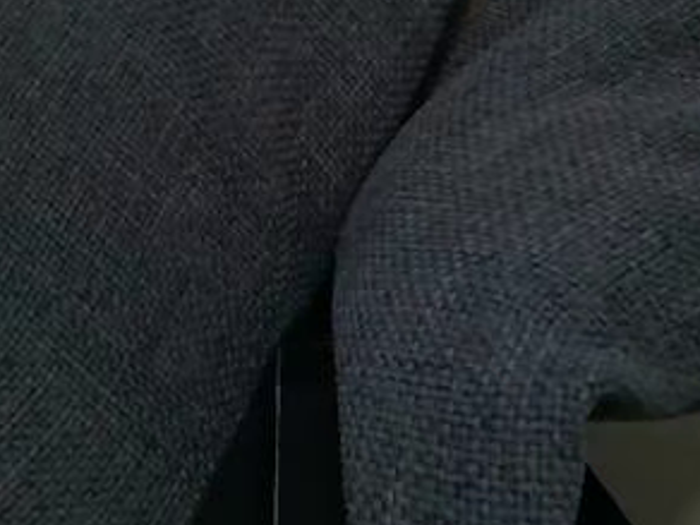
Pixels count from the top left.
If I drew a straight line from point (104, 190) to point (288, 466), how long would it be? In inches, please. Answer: 1.3 inches
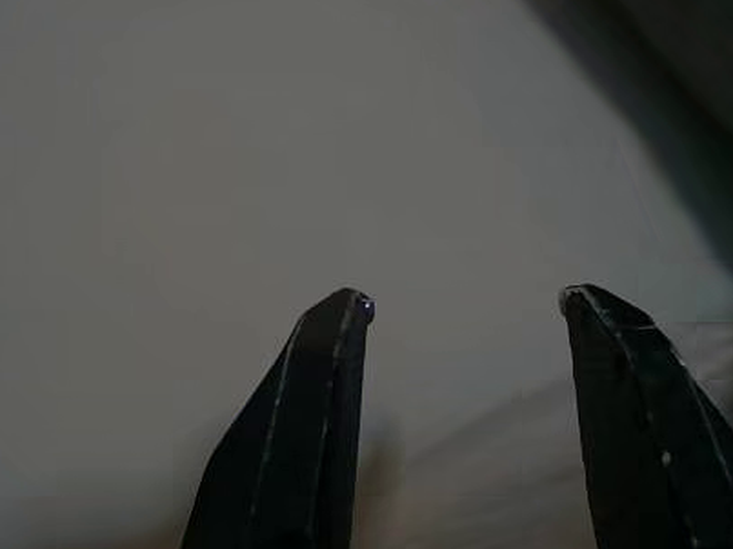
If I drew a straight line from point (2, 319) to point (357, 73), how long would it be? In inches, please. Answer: 5.4 inches
